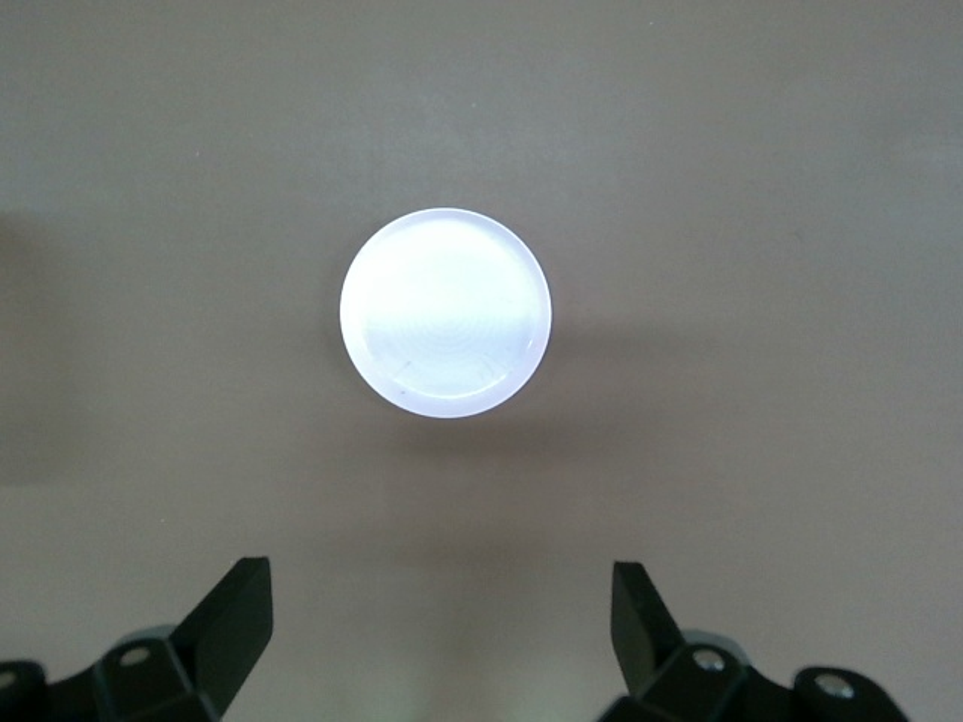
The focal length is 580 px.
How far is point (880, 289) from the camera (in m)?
0.519
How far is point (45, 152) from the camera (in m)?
0.493
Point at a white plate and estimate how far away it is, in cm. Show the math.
Pixel: (446, 304)
Edge pixels: (340, 313), (549, 313)
Size in pixels = 549 - 340 = 209 px
Physical size ≈ 18.1 cm
Depth = focal length · physical size / size in pixels = 580 · 18.1 / 209 = 50.2 cm
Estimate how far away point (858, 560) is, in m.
0.572
